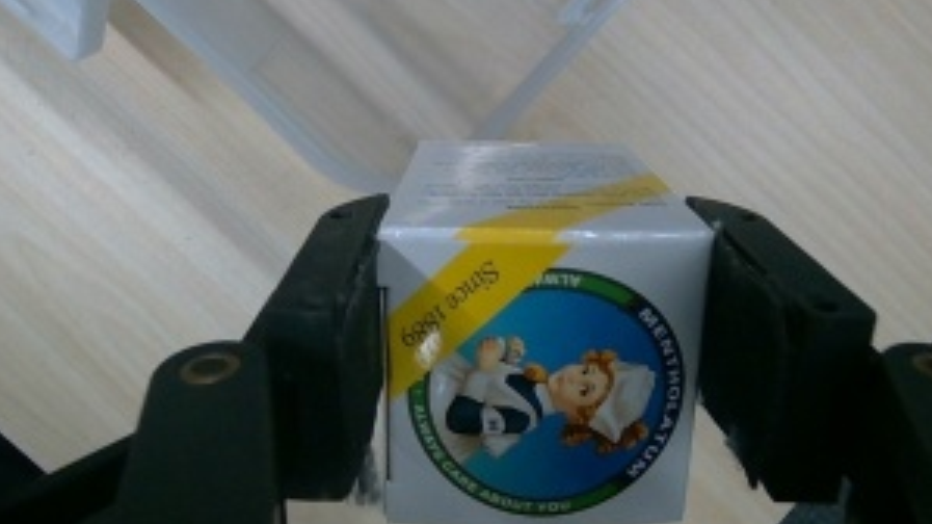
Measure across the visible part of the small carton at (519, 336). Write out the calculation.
Physical span ≈ 4.0 cm
Edges: (385, 324), (699, 354)
Apparent span = √((699 − 385)² + (354 − 324)²) = 315 px
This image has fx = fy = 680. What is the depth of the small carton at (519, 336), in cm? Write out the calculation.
Distance = focal length × physical span / apparent span = 680 × 4.0 / 315 = 8.6 cm
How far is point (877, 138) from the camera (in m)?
0.325
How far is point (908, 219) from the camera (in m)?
0.326
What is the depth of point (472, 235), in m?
0.084
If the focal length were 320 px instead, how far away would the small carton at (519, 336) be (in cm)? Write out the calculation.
Distance = focal length × physical span / apparent span = 320 × 4.0 / 315 = 4.1 cm
